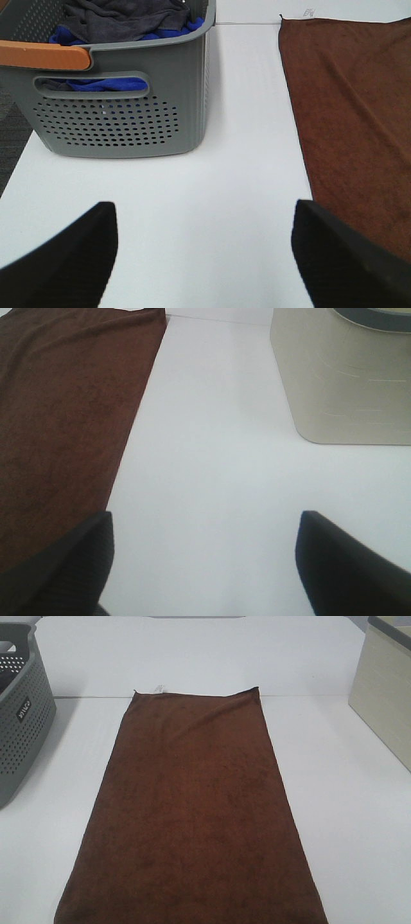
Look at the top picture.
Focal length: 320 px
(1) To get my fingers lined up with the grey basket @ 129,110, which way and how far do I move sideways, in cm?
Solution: It comes to 8.4 centimetres to the left.
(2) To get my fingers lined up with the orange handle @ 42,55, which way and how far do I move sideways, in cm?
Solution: It comes to 14.8 centimetres to the left.
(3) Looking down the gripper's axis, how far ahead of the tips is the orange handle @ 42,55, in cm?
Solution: Something like 20.7 centimetres.
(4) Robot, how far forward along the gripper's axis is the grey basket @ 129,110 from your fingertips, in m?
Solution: The grey basket @ 129,110: 0.255 metres.
